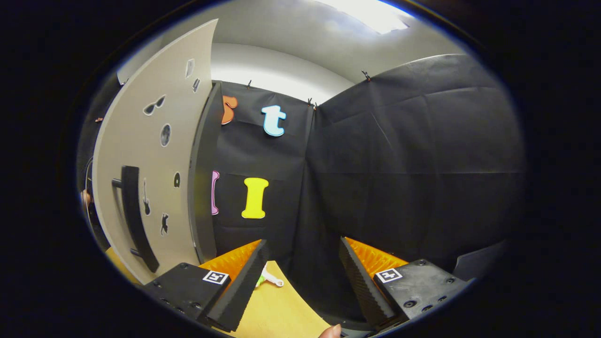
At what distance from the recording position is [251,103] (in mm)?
982

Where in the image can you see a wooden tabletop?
[277, 309]

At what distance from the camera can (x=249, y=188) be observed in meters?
1.00

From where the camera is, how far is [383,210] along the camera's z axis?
1.943 feet

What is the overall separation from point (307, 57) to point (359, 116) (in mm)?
1666

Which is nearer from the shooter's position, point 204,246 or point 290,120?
point 204,246

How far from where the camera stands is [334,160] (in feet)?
3.11

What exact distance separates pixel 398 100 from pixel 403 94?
5.4 cm

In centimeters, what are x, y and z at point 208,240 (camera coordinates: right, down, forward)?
(-38.6, 32.0, 47.8)

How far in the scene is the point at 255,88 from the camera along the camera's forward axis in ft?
3.29

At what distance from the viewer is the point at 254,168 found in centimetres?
102.4

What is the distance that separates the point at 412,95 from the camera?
1.570ft

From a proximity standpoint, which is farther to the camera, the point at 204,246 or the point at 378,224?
the point at 378,224

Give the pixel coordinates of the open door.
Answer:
[141,188]

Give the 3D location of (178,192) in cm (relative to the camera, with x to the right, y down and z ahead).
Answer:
(-30.1, 5.5, 27.8)

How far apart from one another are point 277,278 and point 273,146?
3.292 ft

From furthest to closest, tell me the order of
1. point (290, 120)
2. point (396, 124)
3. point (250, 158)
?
1. point (290, 120)
2. point (250, 158)
3. point (396, 124)

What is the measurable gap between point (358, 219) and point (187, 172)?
77.3 centimetres

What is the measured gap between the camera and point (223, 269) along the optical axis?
78 millimetres
